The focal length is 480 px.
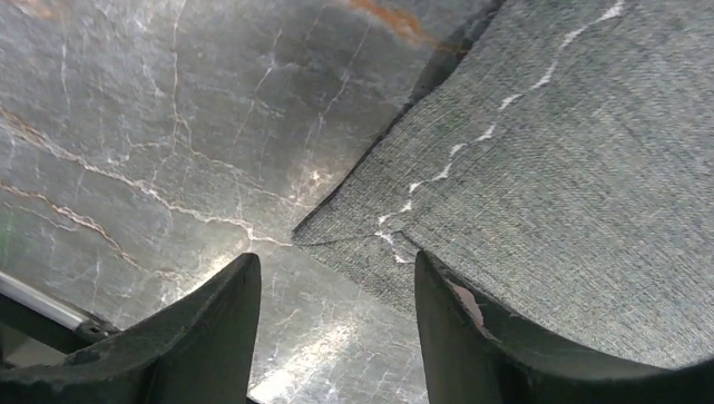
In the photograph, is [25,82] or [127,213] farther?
[127,213]

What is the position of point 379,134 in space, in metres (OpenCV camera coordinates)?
(0.007, -0.021, 0.147)

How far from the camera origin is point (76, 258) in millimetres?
175

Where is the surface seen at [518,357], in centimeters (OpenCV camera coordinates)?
(2.5, 2.4, 7.4)

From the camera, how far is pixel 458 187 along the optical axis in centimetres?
15.8

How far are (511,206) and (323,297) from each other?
0.077 meters

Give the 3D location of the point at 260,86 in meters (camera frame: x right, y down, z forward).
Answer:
(-0.028, -0.034, 0.139)

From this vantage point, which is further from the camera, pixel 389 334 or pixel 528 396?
pixel 389 334

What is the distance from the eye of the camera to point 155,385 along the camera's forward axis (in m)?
0.066

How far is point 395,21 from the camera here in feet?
0.424

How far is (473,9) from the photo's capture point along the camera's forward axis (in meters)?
0.128

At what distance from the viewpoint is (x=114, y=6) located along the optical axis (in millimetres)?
126

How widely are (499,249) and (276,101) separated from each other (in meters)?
0.093

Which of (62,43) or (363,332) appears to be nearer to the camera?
(62,43)

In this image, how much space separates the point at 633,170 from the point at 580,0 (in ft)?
0.194

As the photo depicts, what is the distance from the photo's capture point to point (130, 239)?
0.170 meters

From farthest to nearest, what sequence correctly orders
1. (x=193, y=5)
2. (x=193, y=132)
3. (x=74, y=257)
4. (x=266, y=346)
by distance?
(x=266, y=346) > (x=74, y=257) > (x=193, y=132) > (x=193, y=5)

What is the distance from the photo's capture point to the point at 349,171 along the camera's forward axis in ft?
0.508

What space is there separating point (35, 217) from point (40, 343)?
0.061 metres

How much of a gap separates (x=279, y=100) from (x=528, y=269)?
10.8 centimetres

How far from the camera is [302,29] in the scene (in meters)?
0.130

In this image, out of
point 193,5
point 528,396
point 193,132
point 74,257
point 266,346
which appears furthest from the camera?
point 266,346
